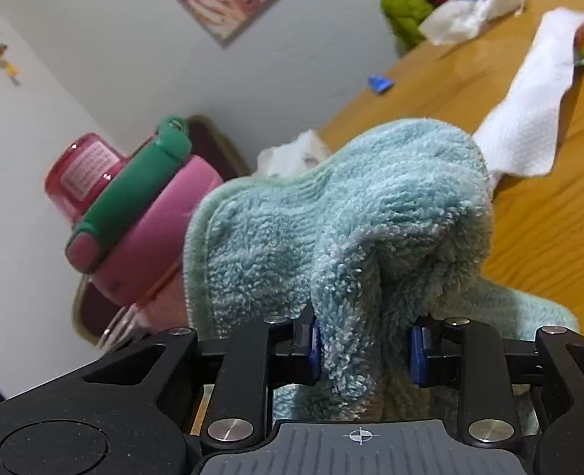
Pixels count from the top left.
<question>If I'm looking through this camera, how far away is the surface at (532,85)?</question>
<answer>Roughly 270 mm.</answer>
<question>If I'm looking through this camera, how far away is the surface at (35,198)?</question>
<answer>Roughly 1747 mm.</answer>
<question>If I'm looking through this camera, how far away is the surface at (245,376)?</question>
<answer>Roughly 78 mm.</answer>
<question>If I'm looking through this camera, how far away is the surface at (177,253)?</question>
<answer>Roughly 186 mm.</answer>
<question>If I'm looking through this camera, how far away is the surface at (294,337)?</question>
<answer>Roughly 104 mm.</answer>
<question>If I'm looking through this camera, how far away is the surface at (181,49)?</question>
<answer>Roughly 2010 mm.</answer>
